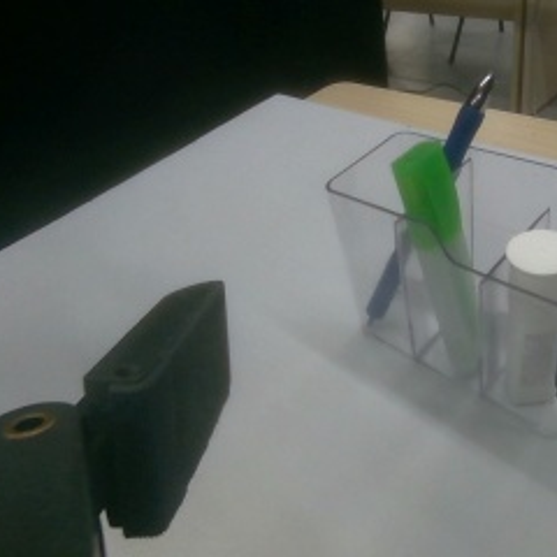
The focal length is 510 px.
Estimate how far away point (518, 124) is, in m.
0.495
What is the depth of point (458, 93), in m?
1.983
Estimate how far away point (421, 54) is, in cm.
235.5
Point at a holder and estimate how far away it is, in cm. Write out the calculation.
Position in the image: (521, 193)
Edge pixels: (425, 362), (510, 156)
Size in pixels = √((510 − 425)² + (362 − 156)²) = 223 px
Physical size ≈ 11.2 cm
Depth = focal length × physical size ÷ size in pixels = 510 × 11.2 ÷ 223 = 25.6 cm
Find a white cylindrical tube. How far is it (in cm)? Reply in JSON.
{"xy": [541, 249], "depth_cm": 19.5}
